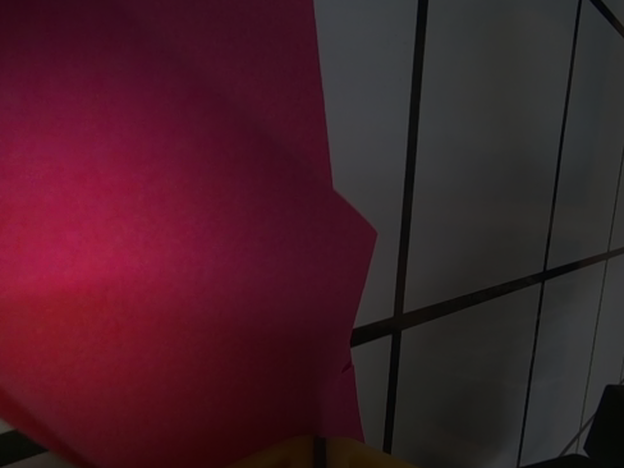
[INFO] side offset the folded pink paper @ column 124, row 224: left by 23 mm
